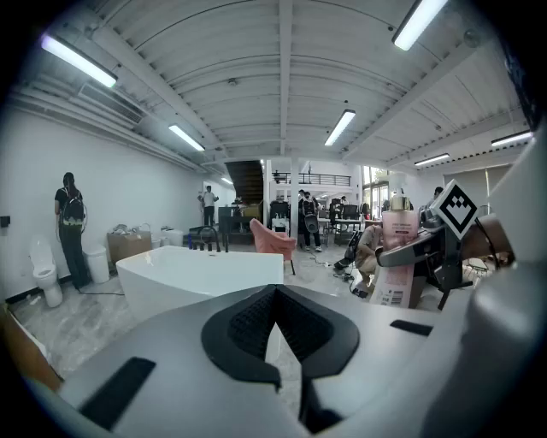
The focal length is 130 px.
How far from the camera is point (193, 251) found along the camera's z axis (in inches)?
50.94

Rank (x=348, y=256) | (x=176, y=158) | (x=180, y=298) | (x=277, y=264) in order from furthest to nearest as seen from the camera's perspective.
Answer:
(x=176, y=158), (x=348, y=256), (x=277, y=264), (x=180, y=298)

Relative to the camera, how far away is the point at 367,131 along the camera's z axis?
89.19 inches

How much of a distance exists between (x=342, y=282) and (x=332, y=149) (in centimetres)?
371.5

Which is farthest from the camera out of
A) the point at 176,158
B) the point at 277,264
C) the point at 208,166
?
the point at 208,166

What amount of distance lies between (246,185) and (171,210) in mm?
2961

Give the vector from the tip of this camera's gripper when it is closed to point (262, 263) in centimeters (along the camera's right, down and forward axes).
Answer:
(-11.2, 35.4, 104.8)

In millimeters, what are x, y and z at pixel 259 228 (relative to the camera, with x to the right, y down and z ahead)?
(-217, 143, 1900)

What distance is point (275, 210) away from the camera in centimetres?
398.4

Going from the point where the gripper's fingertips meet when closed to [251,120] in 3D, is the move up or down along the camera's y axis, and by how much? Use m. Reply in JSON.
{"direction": "up", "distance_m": 2.196}

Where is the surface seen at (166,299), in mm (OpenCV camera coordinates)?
(-721, 541, 629)

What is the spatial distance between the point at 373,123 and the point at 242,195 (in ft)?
16.400

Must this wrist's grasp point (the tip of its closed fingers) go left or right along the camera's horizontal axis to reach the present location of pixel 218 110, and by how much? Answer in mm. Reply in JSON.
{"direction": "left", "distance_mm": 1092}

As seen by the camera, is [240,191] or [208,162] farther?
[240,191]

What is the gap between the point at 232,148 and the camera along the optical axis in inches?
145.00

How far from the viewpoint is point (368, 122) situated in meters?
2.031

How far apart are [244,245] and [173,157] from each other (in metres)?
3.352

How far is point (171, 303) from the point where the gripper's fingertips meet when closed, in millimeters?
995

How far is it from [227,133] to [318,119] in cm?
216.9

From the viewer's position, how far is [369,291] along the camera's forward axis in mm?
1413

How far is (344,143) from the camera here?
10.188ft

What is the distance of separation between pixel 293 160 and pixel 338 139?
1.425 metres

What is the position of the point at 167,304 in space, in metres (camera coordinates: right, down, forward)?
(-0.715, 0.573, 0.629)

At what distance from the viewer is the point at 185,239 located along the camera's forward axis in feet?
12.178

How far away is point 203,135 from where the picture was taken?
260.8 centimetres

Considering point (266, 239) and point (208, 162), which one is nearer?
point (266, 239)
